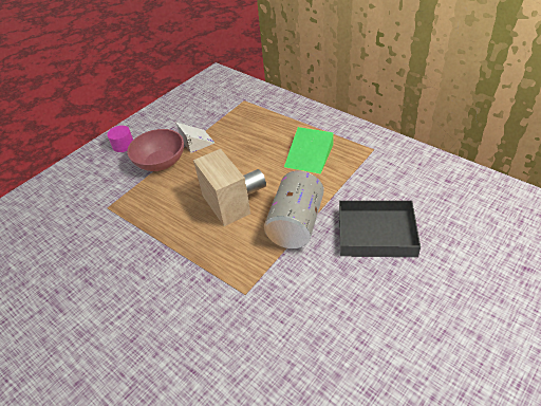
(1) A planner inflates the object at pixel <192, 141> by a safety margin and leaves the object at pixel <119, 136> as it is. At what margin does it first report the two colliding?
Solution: around 9.7 cm
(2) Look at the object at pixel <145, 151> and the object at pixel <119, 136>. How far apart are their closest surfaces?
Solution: around 3.1 cm
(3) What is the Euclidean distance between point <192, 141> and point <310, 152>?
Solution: around 23.1 cm
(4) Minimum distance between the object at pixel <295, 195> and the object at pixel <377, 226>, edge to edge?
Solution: around 2.8 cm
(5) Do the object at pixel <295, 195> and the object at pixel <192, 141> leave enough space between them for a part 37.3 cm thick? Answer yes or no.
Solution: no
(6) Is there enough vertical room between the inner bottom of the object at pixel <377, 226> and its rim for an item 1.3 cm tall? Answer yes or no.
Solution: yes
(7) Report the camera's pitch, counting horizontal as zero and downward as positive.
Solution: around 46 degrees
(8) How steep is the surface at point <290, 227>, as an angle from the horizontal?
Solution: around 89 degrees
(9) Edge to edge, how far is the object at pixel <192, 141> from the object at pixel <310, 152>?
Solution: around 15.9 cm
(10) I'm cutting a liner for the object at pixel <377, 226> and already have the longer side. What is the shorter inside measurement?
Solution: around 9.3 cm
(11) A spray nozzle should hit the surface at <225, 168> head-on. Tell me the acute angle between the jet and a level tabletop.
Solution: around 90 degrees
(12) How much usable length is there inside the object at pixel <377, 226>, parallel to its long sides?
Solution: around 11.5 cm
